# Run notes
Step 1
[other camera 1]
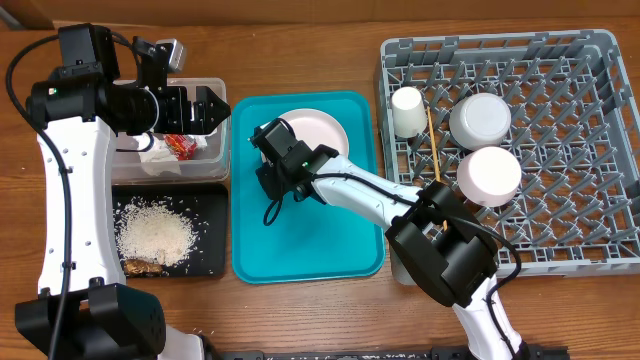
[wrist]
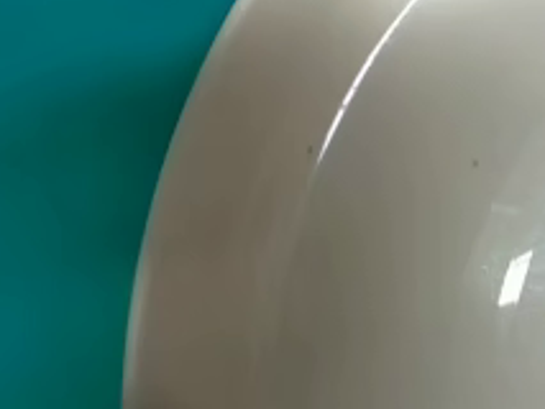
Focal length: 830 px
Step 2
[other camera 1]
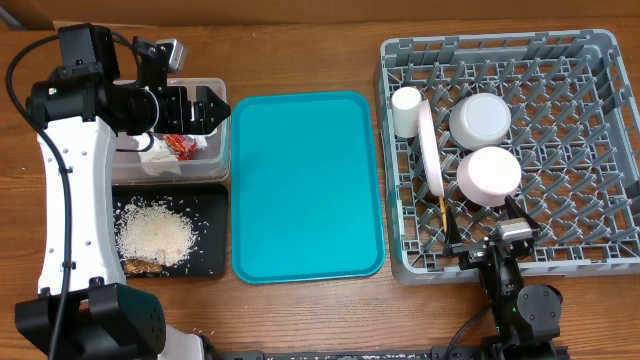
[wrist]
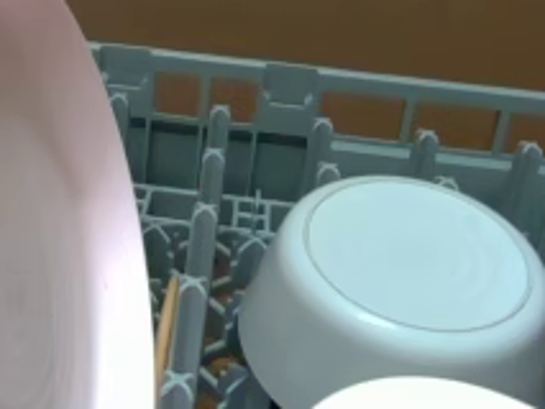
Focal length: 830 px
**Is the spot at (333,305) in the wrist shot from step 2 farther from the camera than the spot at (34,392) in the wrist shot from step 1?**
Yes.

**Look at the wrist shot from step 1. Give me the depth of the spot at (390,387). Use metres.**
Roughly 0.100 m.

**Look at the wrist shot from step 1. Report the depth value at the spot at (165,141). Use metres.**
Roughly 0.115 m.

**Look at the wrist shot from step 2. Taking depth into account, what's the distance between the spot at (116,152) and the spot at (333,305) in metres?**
Roughly 0.103 m.

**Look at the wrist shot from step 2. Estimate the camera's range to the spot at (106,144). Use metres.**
Roughly 0.314 m.

